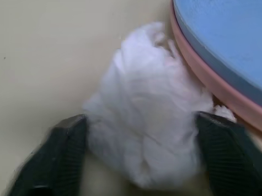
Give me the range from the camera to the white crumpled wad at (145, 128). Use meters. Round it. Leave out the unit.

0.09

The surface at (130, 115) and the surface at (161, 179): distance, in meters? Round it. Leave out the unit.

0.03

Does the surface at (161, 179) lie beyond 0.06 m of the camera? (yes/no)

Yes.

